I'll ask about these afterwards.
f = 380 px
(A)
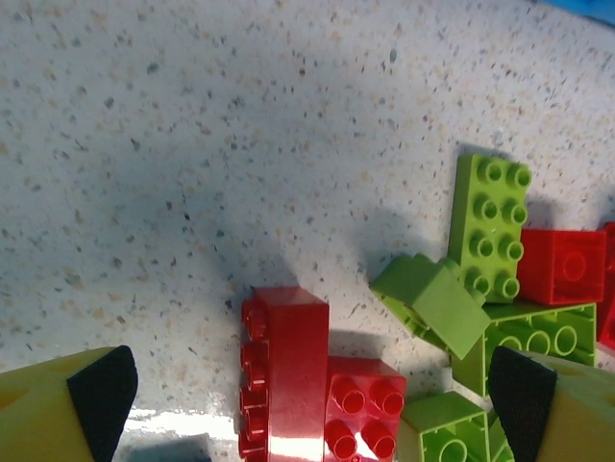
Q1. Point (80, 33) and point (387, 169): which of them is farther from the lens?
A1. My answer is point (387, 169).

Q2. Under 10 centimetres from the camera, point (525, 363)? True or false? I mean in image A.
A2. true

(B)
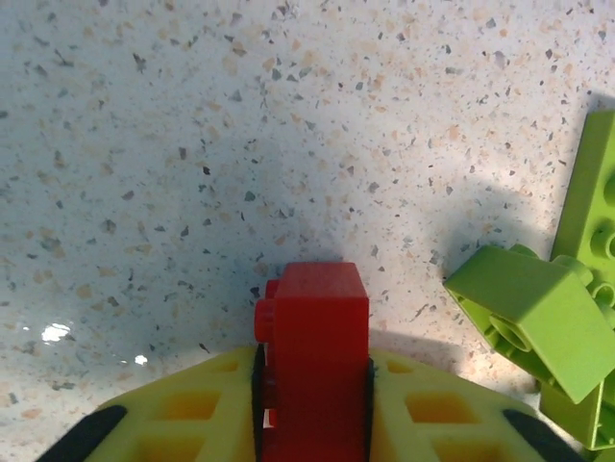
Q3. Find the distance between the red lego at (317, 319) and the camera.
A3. Depth: 7.8 centimetres.

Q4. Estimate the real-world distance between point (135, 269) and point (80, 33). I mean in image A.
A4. Estimated: 7.9 centimetres.

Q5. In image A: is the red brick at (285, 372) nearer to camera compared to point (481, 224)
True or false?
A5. true

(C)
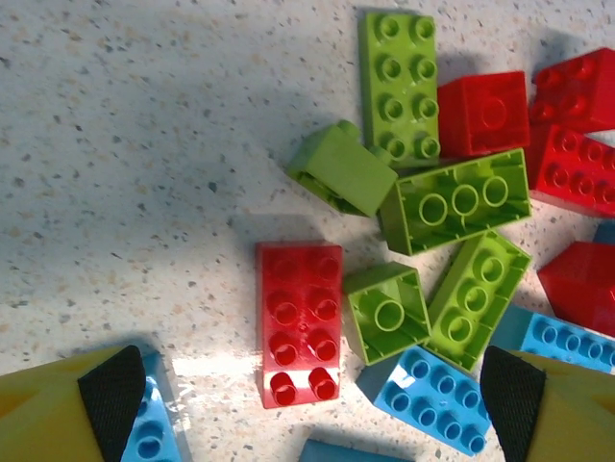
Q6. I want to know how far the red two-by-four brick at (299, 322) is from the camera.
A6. 14.6 centimetres.

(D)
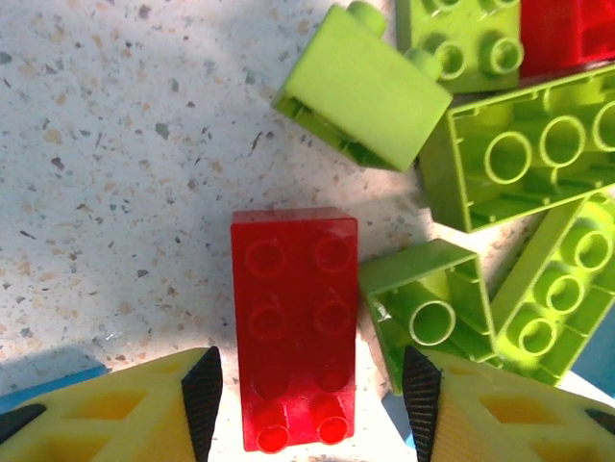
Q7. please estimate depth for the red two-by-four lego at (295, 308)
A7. 9.5 centimetres from the camera.

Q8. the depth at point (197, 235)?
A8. Maybe 10.6 centimetres.

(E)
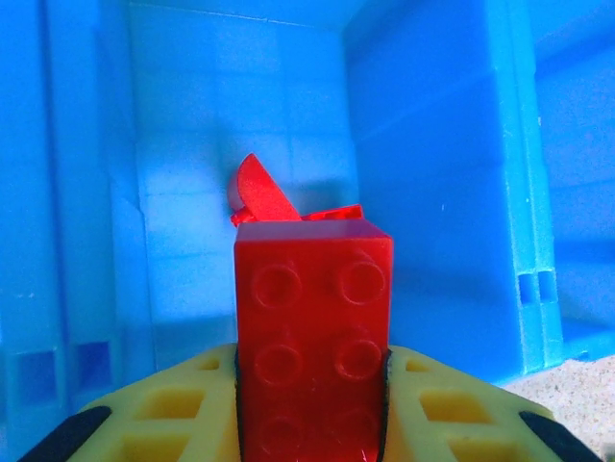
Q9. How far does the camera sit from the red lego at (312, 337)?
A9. It's roughly 7.4 centimetres from the lens.

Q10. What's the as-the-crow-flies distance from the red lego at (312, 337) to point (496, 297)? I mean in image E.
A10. It's about 10.2 centimetres.

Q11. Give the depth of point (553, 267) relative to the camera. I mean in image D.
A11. The camera is 12.1 centimetres from point (553, 267).

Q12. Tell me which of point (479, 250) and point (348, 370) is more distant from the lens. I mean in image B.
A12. Point (479, 250) is deeper.

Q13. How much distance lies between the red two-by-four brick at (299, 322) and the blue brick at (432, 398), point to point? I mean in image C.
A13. About 7.5 centimetres, straight-line.

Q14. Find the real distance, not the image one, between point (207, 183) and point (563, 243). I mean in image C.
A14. About 19.0 centimetres apart.

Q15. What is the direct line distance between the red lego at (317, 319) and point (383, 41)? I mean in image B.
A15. They're about 7.6 centimetres apart.

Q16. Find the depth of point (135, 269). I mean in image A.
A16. 12.9 centimetres or so.

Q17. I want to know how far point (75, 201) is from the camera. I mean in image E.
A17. It's about 8.8 centimetres away.

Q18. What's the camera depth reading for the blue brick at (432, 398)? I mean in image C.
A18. Roughly 16.7 centimetres.

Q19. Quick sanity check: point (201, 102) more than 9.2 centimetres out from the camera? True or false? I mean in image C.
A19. true

